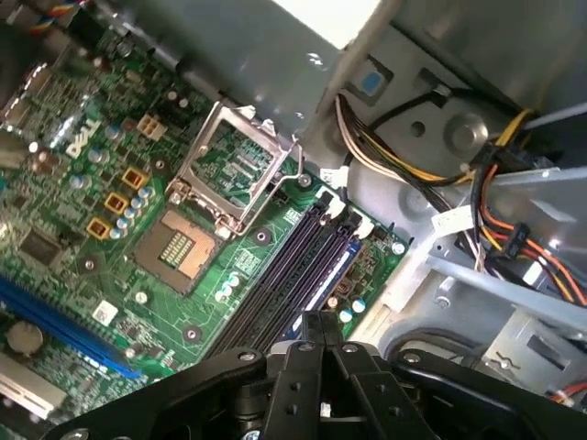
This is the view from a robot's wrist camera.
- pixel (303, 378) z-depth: 10 cm
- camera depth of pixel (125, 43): 21 cm
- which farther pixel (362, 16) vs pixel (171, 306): Pixel (171, 306)
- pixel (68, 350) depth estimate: 22 cm
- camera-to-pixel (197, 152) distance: 21 cm
